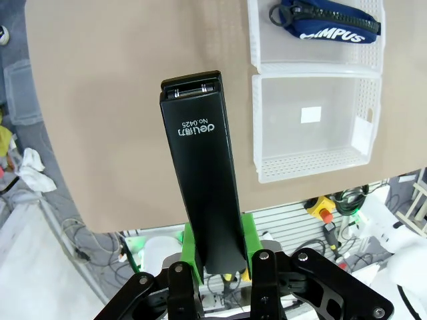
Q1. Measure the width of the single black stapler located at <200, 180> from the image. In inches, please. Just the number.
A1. 1.0

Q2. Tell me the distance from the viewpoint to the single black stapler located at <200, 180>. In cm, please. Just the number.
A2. 11.2

